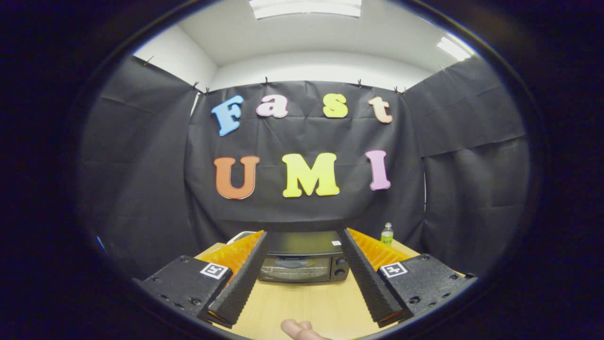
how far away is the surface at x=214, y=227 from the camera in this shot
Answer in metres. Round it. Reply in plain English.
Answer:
In camera coordinates, the surface at x=214, y=227 has a depth of 0.82 metres.
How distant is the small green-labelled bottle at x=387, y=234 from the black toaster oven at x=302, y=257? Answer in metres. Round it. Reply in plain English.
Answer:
Going straight from the black toaster oven at x=302, y=257 to the small green-labelled bottle at x=387, y=234 covers 0.41 metres.
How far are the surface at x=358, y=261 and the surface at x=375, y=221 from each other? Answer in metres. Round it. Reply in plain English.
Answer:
The real-world distance between the surface at x=358, y=261 and the surface at x=375, y=221 is approximately 0.98 metres.
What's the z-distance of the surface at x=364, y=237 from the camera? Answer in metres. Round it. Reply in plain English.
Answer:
From where the picture was taken, the surface at x=364, y=237 is about 0.12 metres away.
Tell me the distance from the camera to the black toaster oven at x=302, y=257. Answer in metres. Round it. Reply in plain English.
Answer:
The black toaster oven at x=302, y=257 is at a depth of 0.42 metres.
